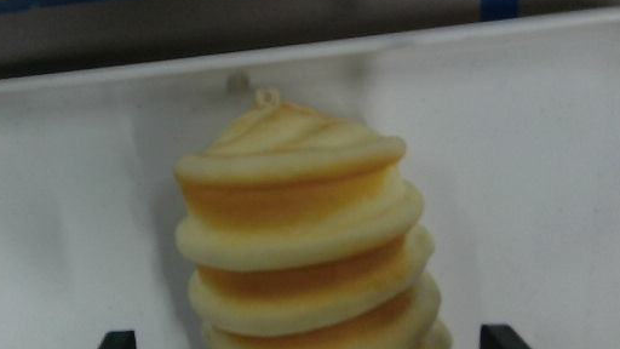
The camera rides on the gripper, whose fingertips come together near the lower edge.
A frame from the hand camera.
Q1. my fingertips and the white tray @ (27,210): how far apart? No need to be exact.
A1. My estimate: 0.09 meters.

